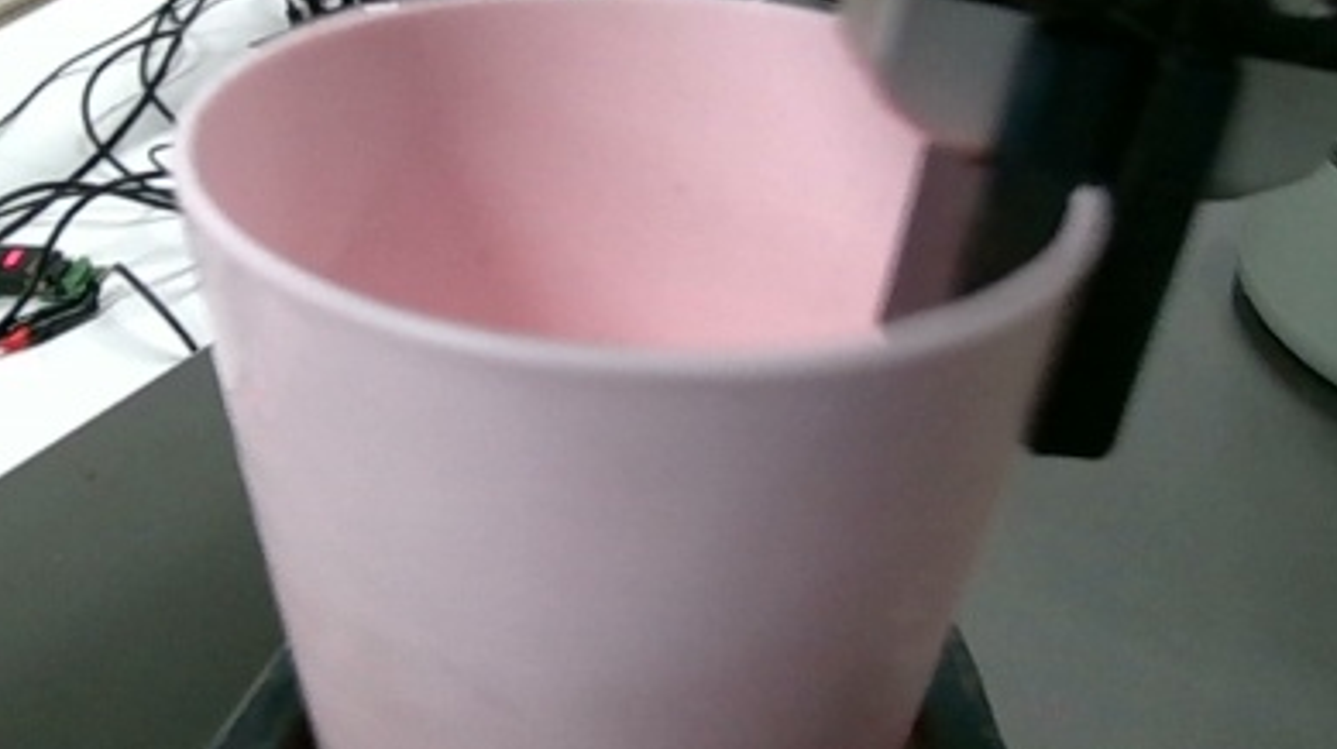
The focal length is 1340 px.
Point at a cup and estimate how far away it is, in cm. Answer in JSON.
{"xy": [616, 496], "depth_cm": 8.0}
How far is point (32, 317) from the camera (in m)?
0.73
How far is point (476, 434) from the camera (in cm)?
7.9
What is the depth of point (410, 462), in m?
0.08
